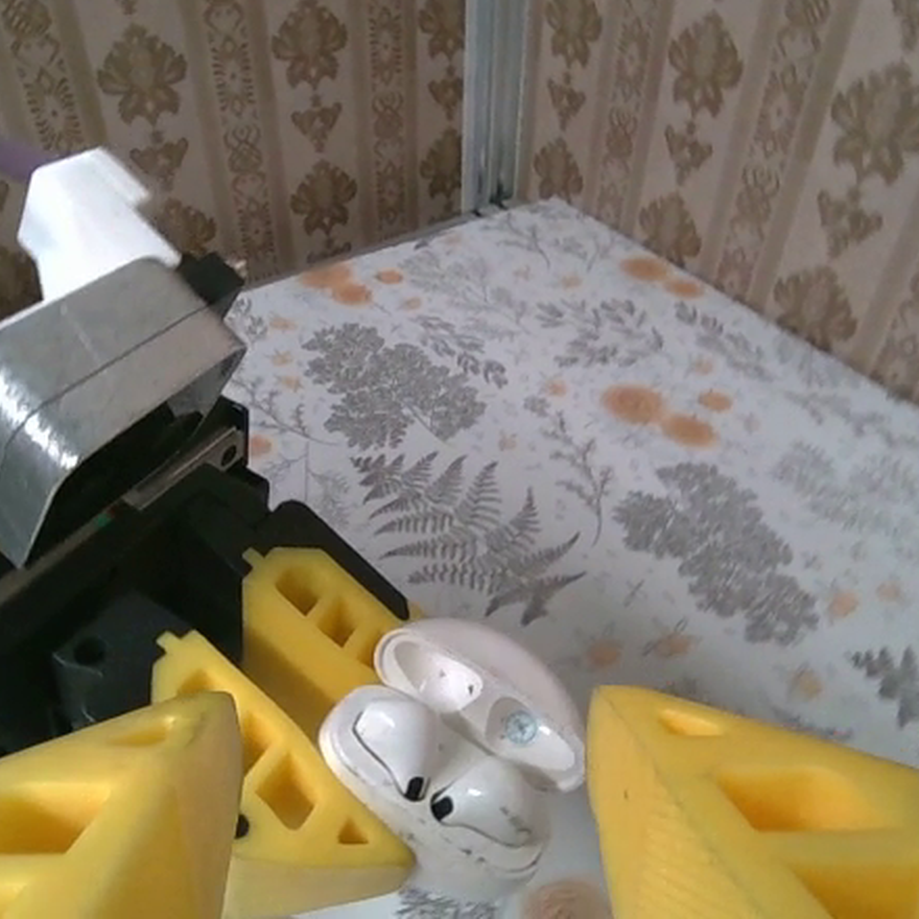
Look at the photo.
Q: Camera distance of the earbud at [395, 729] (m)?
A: 0.15 m
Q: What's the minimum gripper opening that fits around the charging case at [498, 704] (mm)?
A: 44 mm
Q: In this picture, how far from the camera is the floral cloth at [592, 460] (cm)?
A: 51 cm
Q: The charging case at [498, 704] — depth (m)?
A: 0.16 m
